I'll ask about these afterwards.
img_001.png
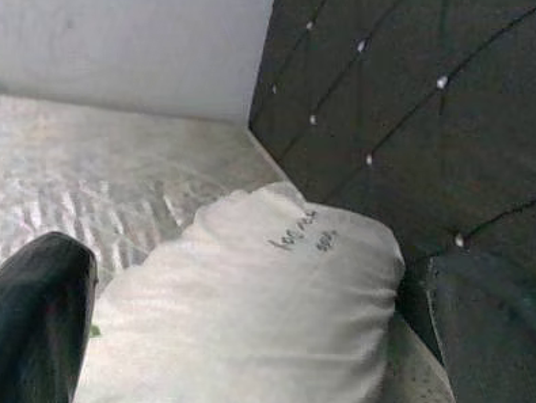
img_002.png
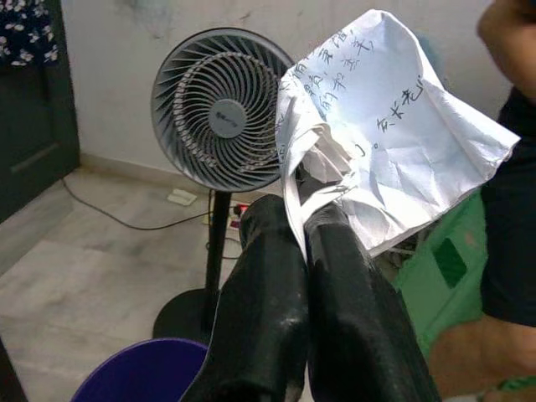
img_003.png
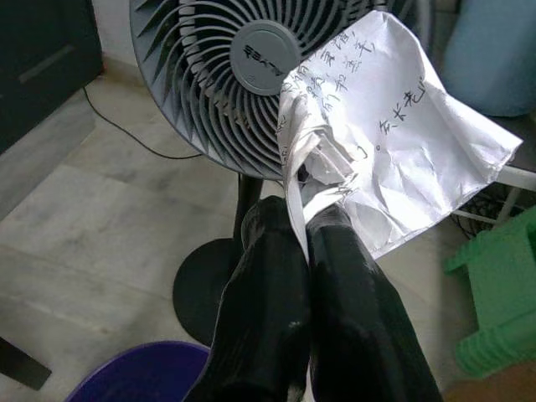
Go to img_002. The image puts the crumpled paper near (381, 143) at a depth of 4.3 inches.
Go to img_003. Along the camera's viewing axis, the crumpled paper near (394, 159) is 4.0 inches out.
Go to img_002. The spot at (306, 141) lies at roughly 3.2 inches from the camera.
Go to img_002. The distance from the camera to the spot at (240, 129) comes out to 21.9 inches.
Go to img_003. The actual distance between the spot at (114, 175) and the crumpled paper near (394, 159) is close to 39.9 inches.
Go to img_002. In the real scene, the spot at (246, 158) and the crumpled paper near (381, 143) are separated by 19.0 inches, point to point.
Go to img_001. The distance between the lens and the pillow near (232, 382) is 18.7 inches.
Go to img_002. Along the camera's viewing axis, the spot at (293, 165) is 3.0 inches out.
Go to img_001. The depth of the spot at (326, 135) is 46.5 inches.
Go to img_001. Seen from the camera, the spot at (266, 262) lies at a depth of 25.2 inches.
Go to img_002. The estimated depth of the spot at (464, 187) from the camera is 3.7 inches.
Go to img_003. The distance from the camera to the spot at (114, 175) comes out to 39.0 inches.
